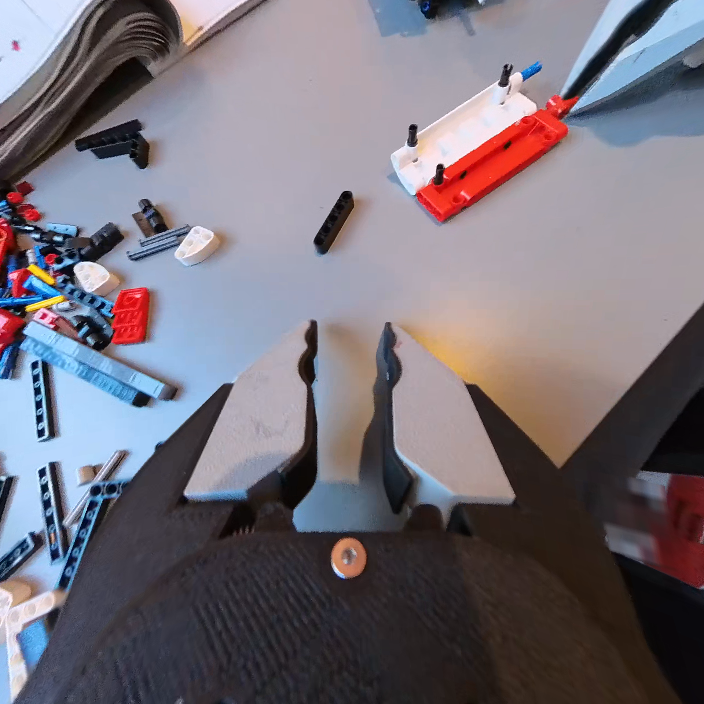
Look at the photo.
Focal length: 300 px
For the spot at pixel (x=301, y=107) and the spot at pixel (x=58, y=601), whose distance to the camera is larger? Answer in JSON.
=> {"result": "spot at pixel (x=301, y=107)"}
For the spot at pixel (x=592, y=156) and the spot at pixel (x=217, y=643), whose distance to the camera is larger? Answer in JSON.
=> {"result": "spot at pixel (x=592, y=156)"}
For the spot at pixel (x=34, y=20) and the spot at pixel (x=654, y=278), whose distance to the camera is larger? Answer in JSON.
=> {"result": "spot at pixel (x=34, y=20)"}
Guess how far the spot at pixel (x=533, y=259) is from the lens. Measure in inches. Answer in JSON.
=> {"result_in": 6.2}
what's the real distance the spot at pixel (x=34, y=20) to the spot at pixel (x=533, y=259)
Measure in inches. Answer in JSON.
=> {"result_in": 13.7}
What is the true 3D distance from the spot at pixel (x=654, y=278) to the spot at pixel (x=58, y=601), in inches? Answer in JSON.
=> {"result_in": 12.6}
